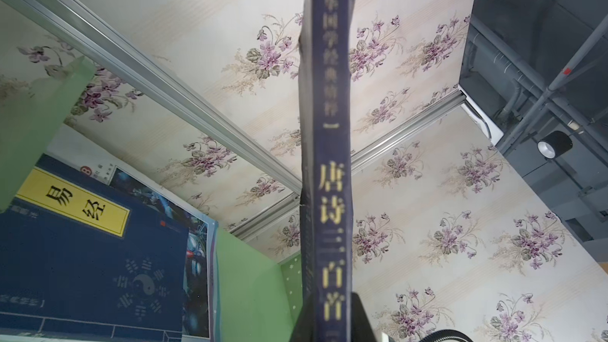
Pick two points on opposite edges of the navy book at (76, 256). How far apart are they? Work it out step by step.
True size ≈ 13.5 cm
Edges: (72, 338), (82, 173)
Size in the image = √((82 − 72)² + (338 − 173)²) = 165 px
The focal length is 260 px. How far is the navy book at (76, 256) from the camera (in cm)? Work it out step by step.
Depth = focal length × true size ÷ size in the image = 260 × 13.5 ÷ 165 = 21.3 cm
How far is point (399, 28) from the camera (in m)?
0.518
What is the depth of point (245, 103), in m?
0.479
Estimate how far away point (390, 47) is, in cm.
54.5
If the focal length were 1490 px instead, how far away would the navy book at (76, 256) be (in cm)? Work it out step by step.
Depth = focal length × true size ÷ size in the image = 1490 × 13.5 ÷ 165 = 121.9 cm
